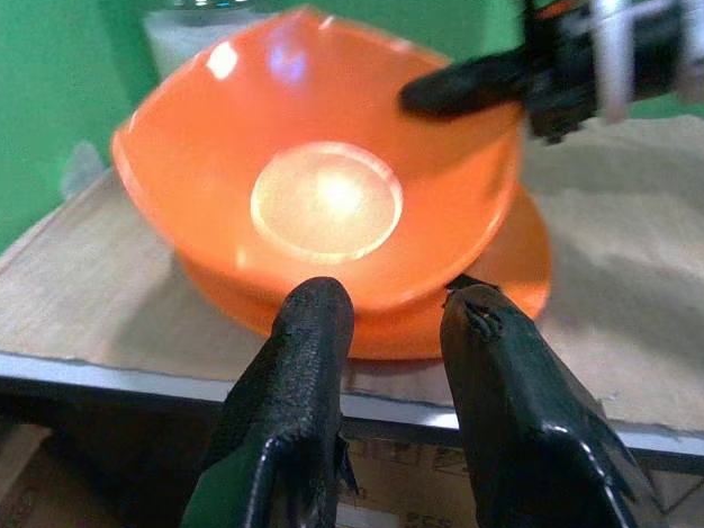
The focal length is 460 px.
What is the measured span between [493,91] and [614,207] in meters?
0.156

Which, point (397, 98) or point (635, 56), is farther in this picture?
point (397, 98)

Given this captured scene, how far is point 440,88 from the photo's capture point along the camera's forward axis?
0.247 meters

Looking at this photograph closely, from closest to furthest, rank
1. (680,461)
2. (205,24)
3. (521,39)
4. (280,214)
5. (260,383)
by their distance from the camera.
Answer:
(260,383)
(680,461)
(521,39)
(280,214)
(205,24)

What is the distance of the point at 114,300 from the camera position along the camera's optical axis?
10.30 inches

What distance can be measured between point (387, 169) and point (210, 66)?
117 mm

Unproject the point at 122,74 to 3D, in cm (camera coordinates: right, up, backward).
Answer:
(-18.5, 15.2, -36.9)

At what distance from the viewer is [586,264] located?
27.5 centimetres

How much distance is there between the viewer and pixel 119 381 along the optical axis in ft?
0.732

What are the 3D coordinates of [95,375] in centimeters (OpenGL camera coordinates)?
(-12.6, -5.5, -22.6)

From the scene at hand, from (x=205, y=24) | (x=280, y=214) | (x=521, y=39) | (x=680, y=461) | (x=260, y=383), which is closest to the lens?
(x=260, y=383)

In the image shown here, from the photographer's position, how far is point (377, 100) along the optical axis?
279 mm

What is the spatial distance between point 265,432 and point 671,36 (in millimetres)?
227

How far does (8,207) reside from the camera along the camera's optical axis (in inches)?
11.64

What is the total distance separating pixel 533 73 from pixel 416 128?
7.4 cm

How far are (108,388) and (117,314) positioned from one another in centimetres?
4.8

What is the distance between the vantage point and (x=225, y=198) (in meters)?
0.268

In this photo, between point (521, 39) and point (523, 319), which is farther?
point (521, 39)

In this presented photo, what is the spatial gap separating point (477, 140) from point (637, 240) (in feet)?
0.447

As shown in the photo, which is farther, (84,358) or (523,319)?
(84,358)

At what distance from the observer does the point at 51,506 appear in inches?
16.25

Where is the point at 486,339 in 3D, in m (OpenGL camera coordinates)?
(0.022, -0.012, -0.073)

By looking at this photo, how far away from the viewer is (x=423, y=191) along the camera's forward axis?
26.3 cm
